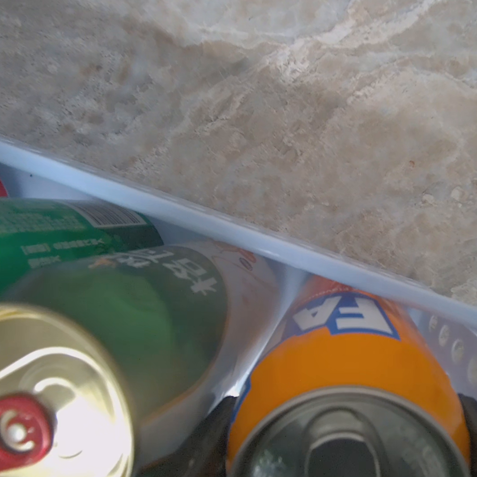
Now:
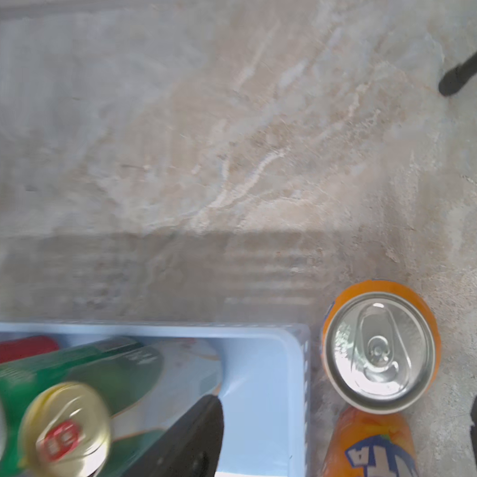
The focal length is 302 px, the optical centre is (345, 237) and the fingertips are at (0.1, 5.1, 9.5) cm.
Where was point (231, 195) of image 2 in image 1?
[360, 33]
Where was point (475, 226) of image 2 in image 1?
out of view
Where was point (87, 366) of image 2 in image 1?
[83, 270]
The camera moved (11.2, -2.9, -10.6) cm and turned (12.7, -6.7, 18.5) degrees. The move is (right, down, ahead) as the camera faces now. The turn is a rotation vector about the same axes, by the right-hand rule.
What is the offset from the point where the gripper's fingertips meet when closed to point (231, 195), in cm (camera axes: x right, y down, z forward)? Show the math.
Match in image 1: (360, 33)
Lens distortion: small
With the camera's turn undone = (360, 33) rotated by (-12.7, 6.7, -18.5) degrees = (343, 118)
Parallax in x = 343 − 231 = 112 px
Pixels from centre = 343 − 345 = -2 px
Depth = (focal length × move right − pixels from centre × move ahead) ÷ parallax = (302 × 11.2 − (-2) × (-10.6)) ÷ 112 = (3382.4 − 21.2) ÷ 112 = 3361.2 ÷ 112 = 30.0 cm
Right of the camera ≈ -11.4 cm
Down from the camera ≈ -4.0 cm
From the fingertips = (right, down, depth) − fingertips = (-11.4, -4.0, 30.0) − (0.1, 5.1, 9.5) = (-11.5, -9.1, 20.5) cm
Between the fingers? no
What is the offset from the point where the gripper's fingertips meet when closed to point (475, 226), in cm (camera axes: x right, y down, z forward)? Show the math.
Match in image 1: out of view, so can't triangulate
Depth ≈ 25.9 cm
Right of the camera = (x − centre x) × depth ÷ focal length = (475 − 345) × 25.9 ÷ 302 = 11.1 cm
Down from the camera = (y − centre y) × depth ÷ focal length = (226 − 237) × 25.9 ÷ 302 = -0.9 cm
From the fingertips = (right, down, depth) − fingertips = (11.1, -0.9, 25.9) − (0.1, 5.1, 9.5) = (11.0, -6.0, 16.4) cm
Between the fingers? no
